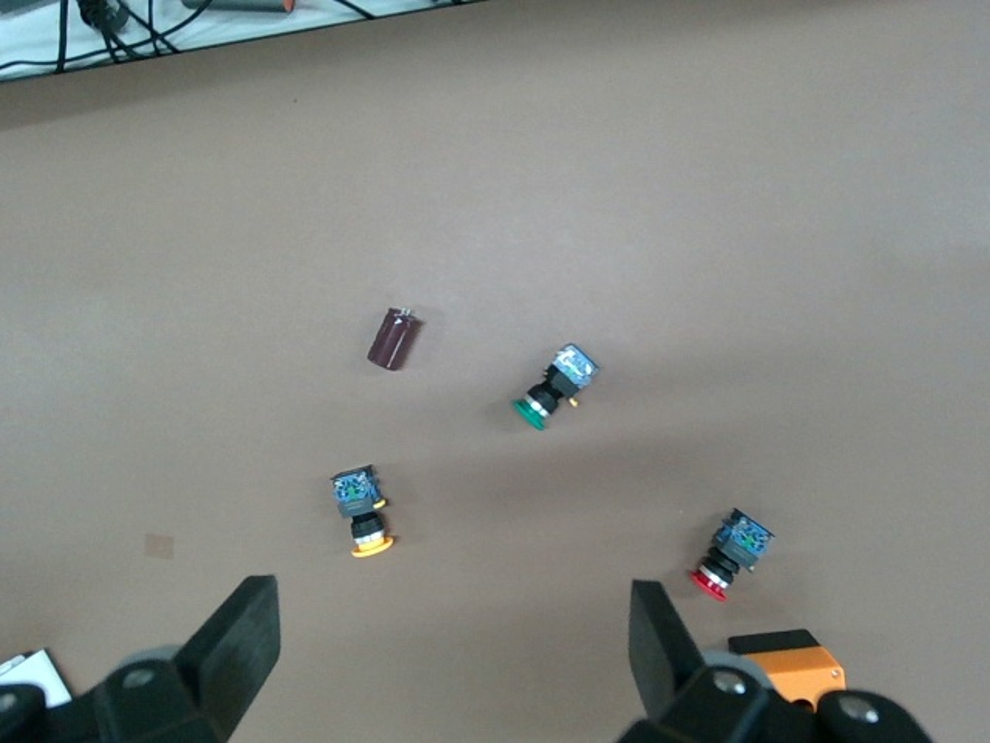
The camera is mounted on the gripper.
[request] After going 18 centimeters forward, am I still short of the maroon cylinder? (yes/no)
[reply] yes
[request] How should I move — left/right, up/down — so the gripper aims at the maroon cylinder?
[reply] left by 7.3 centimeters, up by 5.9 centimeters
